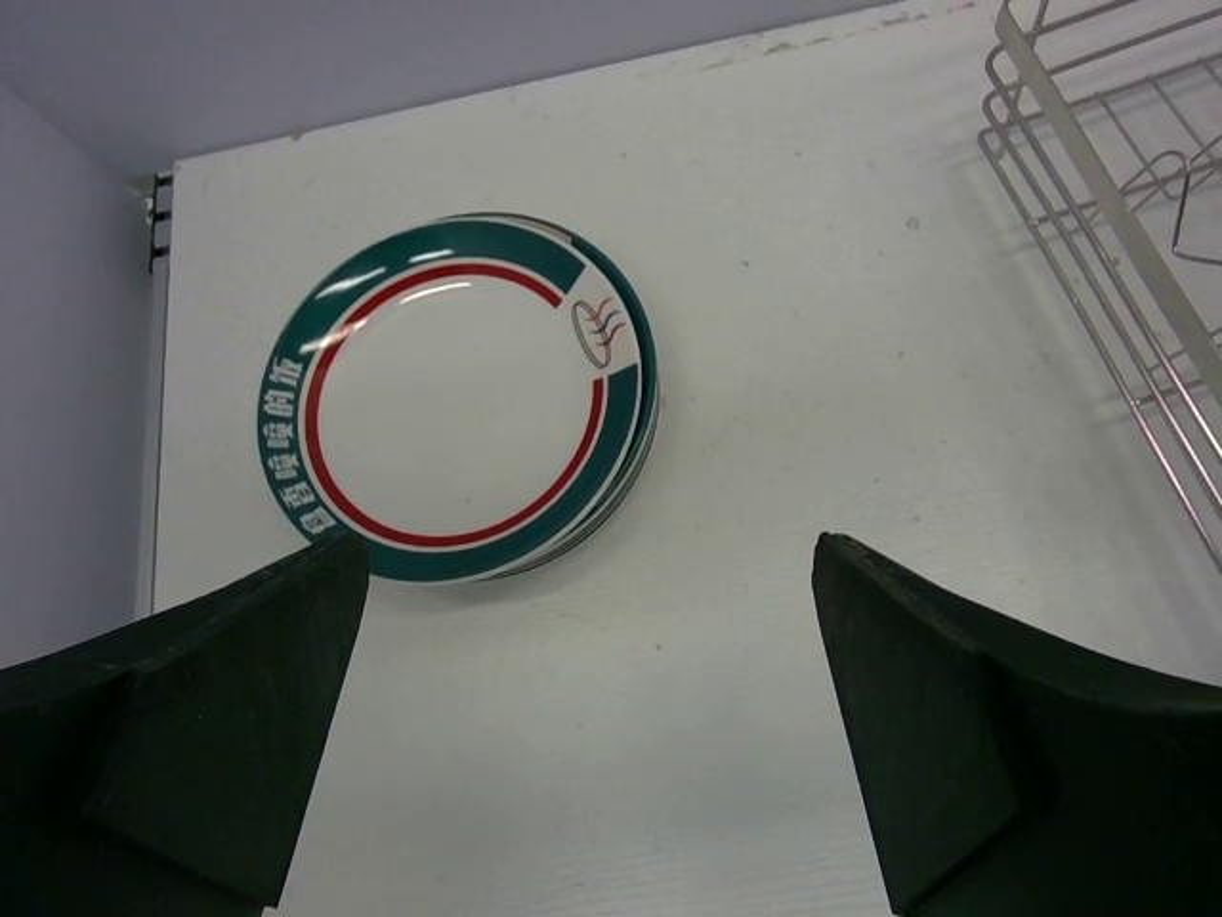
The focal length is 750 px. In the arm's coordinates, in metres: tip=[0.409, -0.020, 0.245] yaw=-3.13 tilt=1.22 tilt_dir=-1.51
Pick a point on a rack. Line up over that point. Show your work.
Rack: at (1100, 142)
Going straight down, the gripper lands at: (672, 658)
Offset right in the picture ≈ 0.252 m
Offset up in the picture ≈ 0.278 m
Picture right, in the arm's axes = (cos(yaw), sin(yaw)) = (cos(-3.13), sin(-3.13)) = (-1.000, -0.012)
Picture up, in the arm's axes = (-sin(yaw), cos(yaw)) = (0.012, -1.000)
Move = offset right × picture right + offset up × picture up = 0.252 × (-1.000, -0.012) + 0.278 × (0.012, -1.000) = (-0.249, -0.281) m
New position = tip + move = (0.409, -0.020) + (-0.249, -0.281) = (0.160, -0.301) m
Length of the move = √((-0.249)² + (-0.281)²) = 0.375 m
Lined up before the move (within 0.02 m)? 0.375 ≥ 0.02, so no
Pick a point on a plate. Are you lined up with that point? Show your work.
Plate: at (451, 392)
Going straight down, the gripper lands at: (672, 658)
Offset right in the picture ≈ -0.119 m
Offset up in the picture ≈ 0.145 m
Picture right, in the arm's axes = (cos(yaw), sin(yaw)) = (cos(-3.13), sin(-3.13)) = (-1.000, -0.012)
Picture up, in the arm's axes = (-sin(yaw), cos(yaw)) = (0.012, -1.000)
Move = offset right × picture right + offset up × picture up = -0.119 × (-1.000, -0.012) + 0.145 × (0.012, -1.000) = (0.121, -0.144) m
New position = tip + move = (0.409, -0.020) + (0.121, -0.144) = (0.530, -0.164) m
Length of the move = √(0.121² + (-0.144)²) = 0.188 m
Lined up (within 0.02 m)? 0.188 ≥ 0.02, so no
